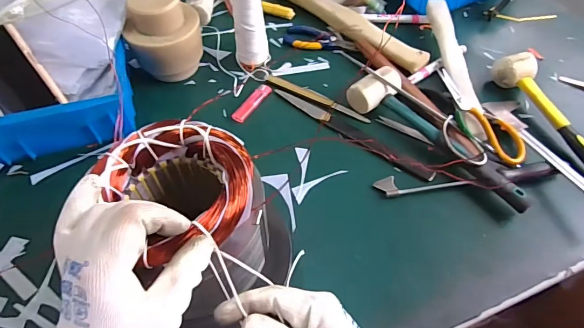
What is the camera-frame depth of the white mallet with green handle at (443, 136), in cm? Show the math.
Edge pixels: (347, 89), (528, 201)
Physical size parallel to the image plane ≈ 29.8 cm
Size in the image = √((528 − 347)² + (201 − 89)²) = 213 px
Focal length ≈ 390 px
Depth = focal length × physical size ÷ size in the image = 390 × 29.8 ÷ 213 = 54.6 cm
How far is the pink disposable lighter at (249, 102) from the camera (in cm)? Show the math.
Edge pixels: (269, 86), (235, 121)
Physical size parallel to the image plane ≈ 7.6 cm
Size in the image = √((269 − 235)² + (121 − 86)²) = 49 px
Depth = focal length × physical size ÷ size in the image = 390 × 7.6 ÷ 49 = 60.5 cm
